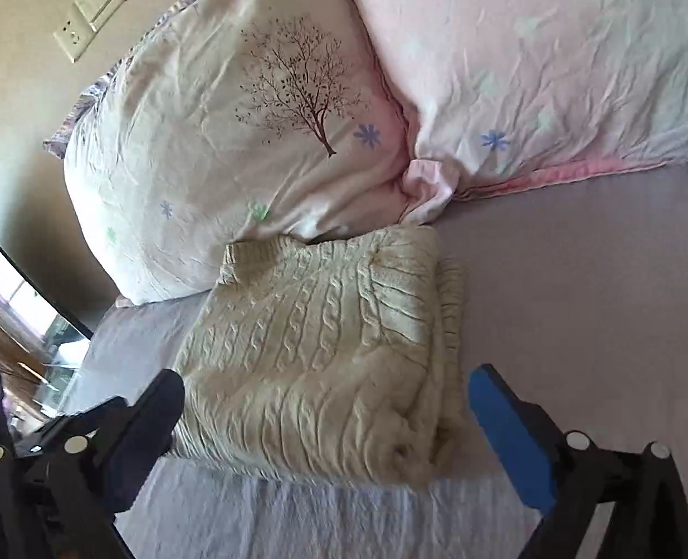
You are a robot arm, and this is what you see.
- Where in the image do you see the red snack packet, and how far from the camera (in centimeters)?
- not visible
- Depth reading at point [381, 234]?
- 27.0 cm
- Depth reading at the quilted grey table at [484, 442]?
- not in frame
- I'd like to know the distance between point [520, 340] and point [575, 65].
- 20.8 cm
